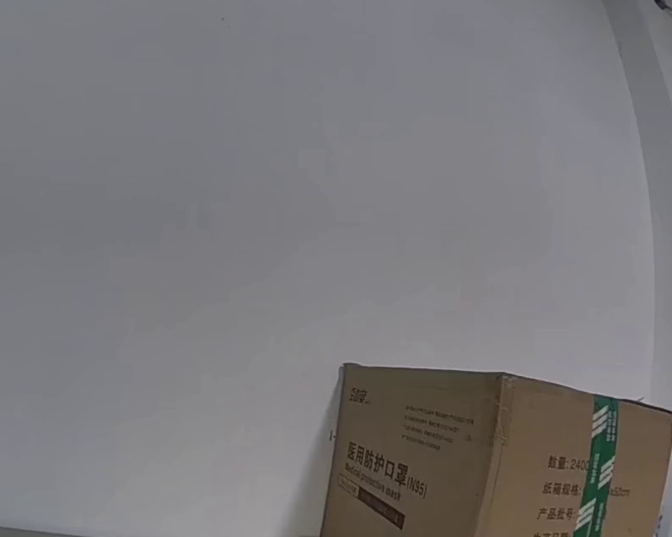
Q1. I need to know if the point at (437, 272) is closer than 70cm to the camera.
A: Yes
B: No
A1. B: No

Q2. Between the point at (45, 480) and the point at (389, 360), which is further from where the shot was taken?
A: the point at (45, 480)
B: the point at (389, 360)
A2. B: the point at (389, 360)

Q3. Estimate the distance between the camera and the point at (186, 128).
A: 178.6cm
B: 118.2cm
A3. B: 118.2cm

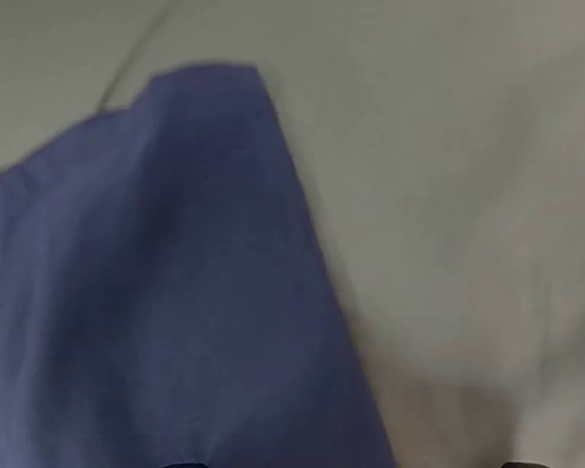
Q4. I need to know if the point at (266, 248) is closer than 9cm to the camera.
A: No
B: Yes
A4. A: No

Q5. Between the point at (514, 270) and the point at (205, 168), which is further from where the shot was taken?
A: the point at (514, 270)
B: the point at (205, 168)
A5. B: the point at (205, 168)

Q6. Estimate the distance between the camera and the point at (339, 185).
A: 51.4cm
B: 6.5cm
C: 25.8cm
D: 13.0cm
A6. D: 13.0cm

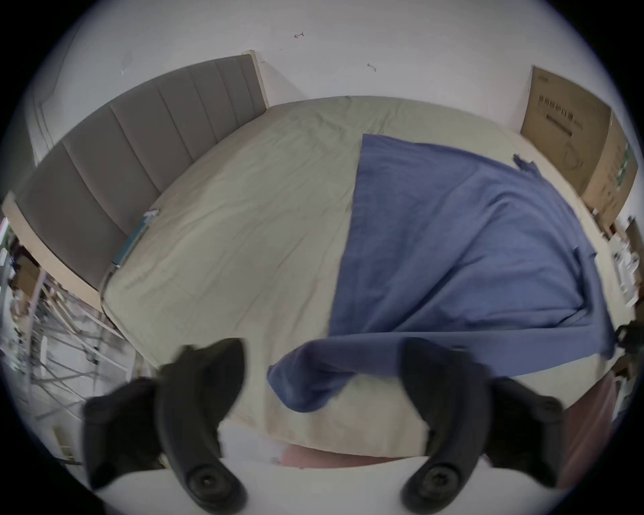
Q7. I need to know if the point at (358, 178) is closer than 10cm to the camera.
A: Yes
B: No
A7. B: No

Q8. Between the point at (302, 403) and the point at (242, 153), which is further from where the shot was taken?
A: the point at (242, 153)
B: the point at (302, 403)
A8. A: the point at (242, 153)

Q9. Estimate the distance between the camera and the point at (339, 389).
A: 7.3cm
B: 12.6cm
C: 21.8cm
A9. B: 12.6cm

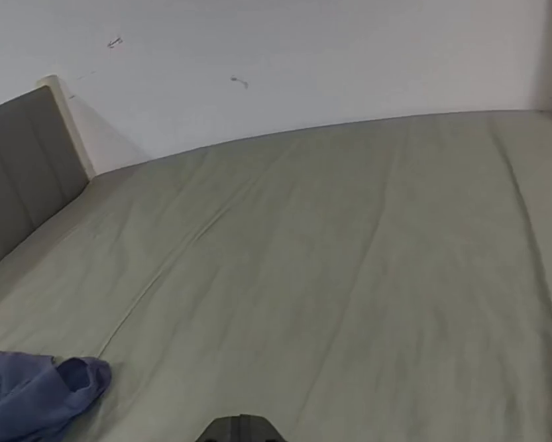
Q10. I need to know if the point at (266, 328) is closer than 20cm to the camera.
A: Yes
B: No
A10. B: No

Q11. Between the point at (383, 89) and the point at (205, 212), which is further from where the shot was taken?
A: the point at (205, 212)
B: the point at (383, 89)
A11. B: the point at (383, 89)

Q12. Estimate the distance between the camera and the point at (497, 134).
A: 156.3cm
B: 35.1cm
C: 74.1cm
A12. C: 74.1cm

